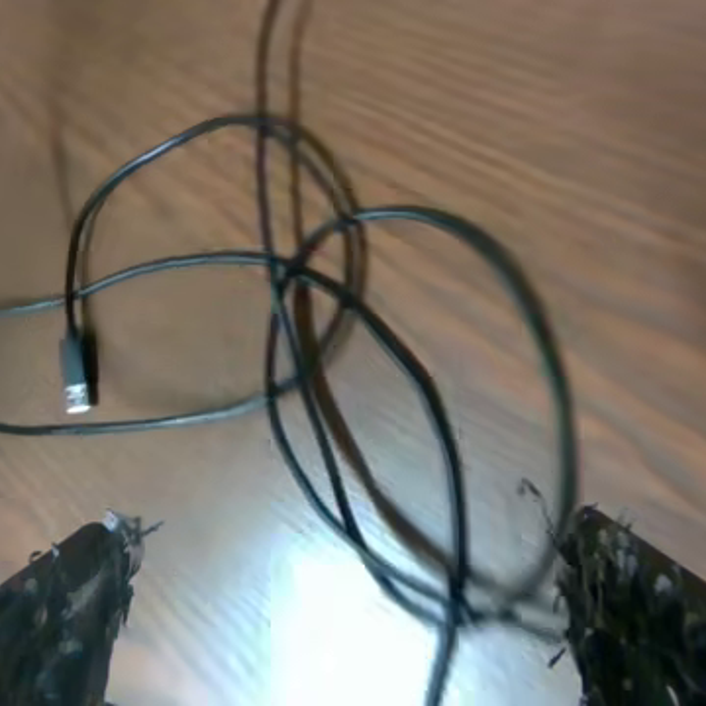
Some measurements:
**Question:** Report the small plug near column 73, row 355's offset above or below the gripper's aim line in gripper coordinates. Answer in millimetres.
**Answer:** Down: 72 mm.

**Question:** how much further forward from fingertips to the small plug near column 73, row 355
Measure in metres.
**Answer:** ~0.233 m.

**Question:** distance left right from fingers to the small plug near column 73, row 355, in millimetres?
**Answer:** Left: 137 mm.

